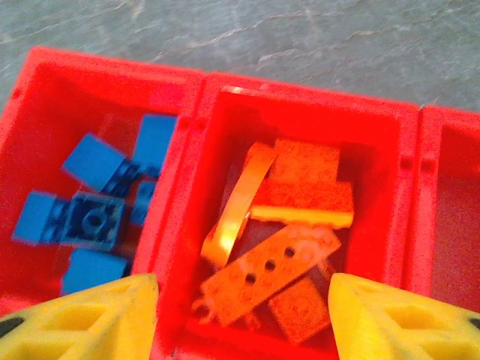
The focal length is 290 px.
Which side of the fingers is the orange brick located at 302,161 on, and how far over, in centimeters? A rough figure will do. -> From here, 4 centimeters right.
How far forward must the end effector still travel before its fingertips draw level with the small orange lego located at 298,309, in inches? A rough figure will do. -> Close to 3 inches.
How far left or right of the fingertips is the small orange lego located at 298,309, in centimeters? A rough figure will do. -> 4 centimeters right, roughly.
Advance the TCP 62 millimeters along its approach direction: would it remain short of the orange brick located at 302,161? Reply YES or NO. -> YES.
